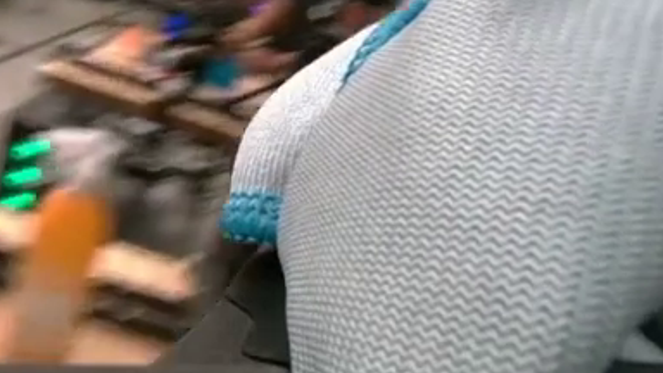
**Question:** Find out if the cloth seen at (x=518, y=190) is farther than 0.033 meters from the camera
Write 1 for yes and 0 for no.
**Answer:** 1

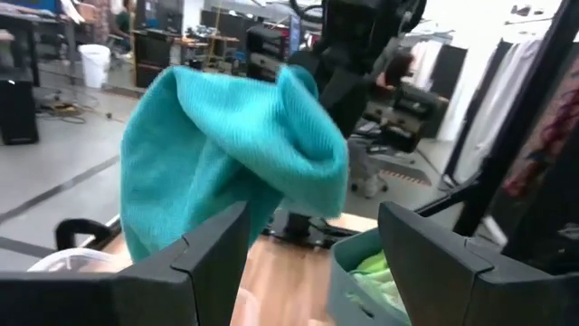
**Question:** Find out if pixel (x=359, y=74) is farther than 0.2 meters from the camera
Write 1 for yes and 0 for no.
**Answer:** 1

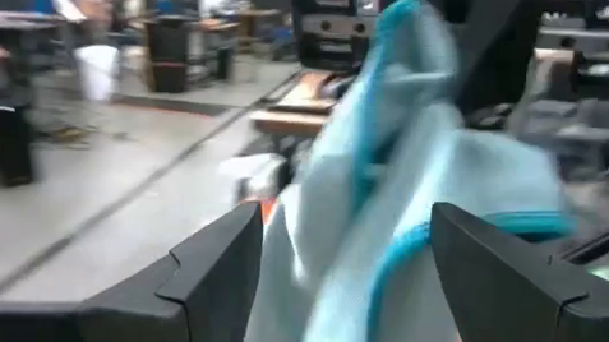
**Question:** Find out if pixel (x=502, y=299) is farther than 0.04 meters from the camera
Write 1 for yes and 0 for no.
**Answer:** 1

